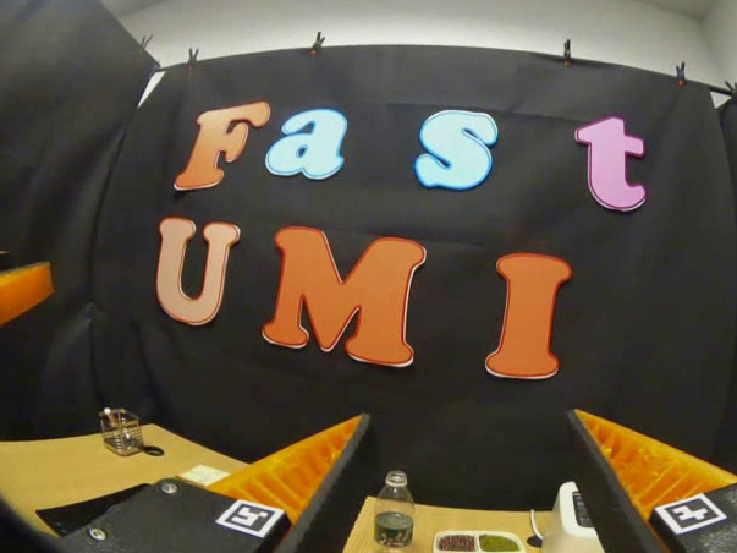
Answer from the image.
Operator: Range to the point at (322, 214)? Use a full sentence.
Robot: The z-distance from the camera to the point at (322, 214) is 0.730 m.
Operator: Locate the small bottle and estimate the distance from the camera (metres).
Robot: (392, 519), 0.469 m
